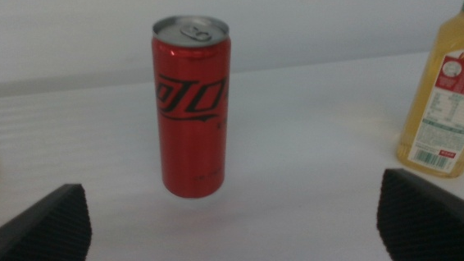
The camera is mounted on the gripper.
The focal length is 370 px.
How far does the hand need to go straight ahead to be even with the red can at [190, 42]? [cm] Roughly 14.2cm
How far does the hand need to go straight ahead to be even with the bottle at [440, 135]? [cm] Roughly 19.3cm
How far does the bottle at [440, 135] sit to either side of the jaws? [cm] Right by 19.1cm
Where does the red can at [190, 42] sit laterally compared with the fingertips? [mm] Left by 21mm
